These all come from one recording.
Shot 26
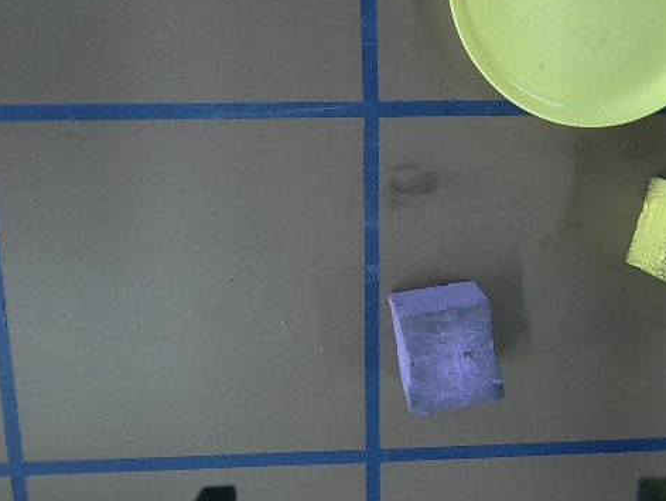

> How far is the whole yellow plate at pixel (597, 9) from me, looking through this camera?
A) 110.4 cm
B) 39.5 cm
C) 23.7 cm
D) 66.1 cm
B) 39.5 cm
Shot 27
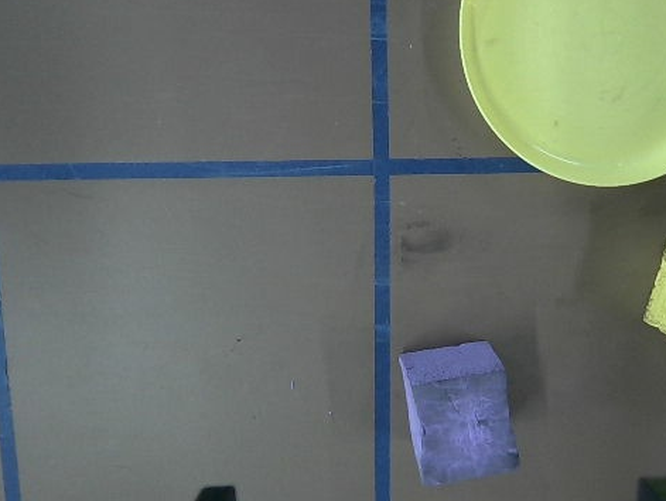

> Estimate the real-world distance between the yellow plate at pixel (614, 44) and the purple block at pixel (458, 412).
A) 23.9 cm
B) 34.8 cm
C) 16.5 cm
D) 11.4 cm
A) 23.9 cm
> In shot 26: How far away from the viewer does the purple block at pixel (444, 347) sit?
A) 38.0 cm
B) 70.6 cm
A) 38.0 cm
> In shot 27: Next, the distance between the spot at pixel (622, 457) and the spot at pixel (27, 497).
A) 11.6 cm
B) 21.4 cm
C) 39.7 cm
C) 39.7 cm
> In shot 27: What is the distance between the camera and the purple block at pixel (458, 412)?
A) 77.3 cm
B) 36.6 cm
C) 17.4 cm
B) 36.6 cm
